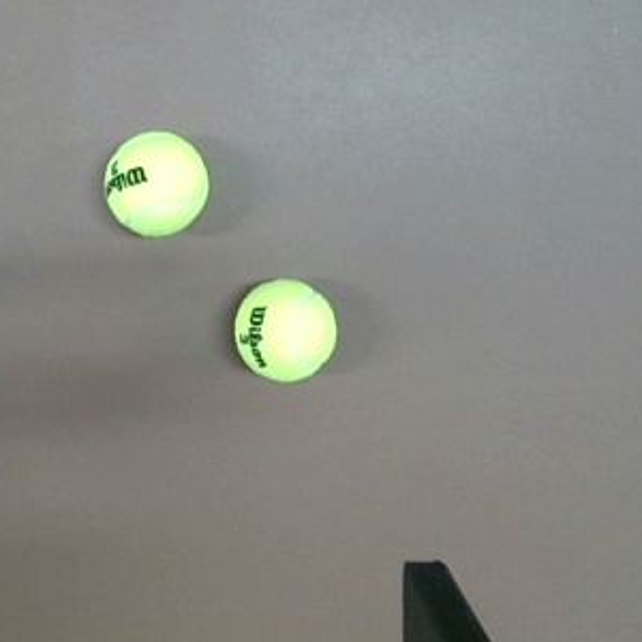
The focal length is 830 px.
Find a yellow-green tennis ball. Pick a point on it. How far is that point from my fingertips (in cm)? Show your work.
Where the fingertips would meet: pixel (159, 578), depth ≈ 16.4 cm
Yellow-green tennis ball: pixel (283, 326), depth ≈ 53.2 cm
Forward = object depth − fingertip depth = 53.2 − 16.4 = 36.8 cm
Right of the fingertips ≈ 5.5 cm
Down from the fingertips ≈ -2.8 cm
Straight-line distance = √(forward² + right² + down²) = √(36.8² + 5.5² + (-2.8)²) = 37.3 cm
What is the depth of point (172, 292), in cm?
59.2
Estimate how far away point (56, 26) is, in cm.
56.6
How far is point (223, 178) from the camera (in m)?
0.579
